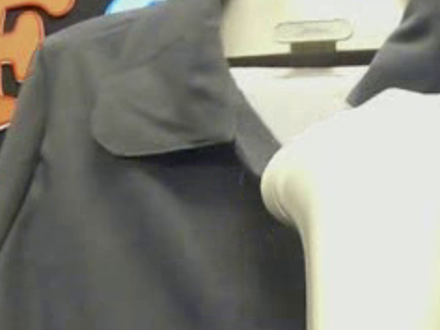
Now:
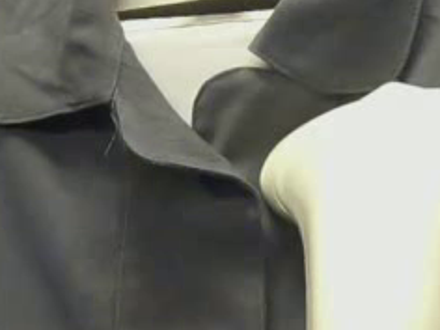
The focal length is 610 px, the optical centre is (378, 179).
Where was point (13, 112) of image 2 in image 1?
[135, 146]
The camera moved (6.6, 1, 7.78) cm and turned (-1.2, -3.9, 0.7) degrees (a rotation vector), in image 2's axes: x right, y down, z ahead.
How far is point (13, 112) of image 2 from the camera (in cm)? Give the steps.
Same point in image 1: (135, 146)
Lens distortion: too large to triangulate
Depth ≈ 26.7 cm
